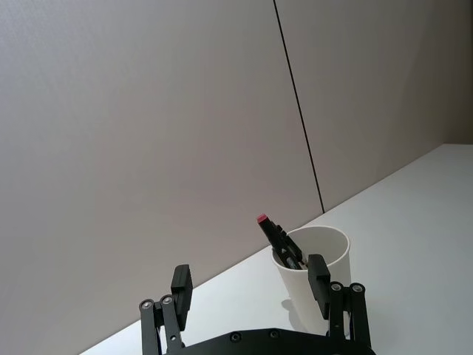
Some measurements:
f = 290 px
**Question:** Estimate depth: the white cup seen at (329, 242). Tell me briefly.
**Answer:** Estimated at 34.8 cm.

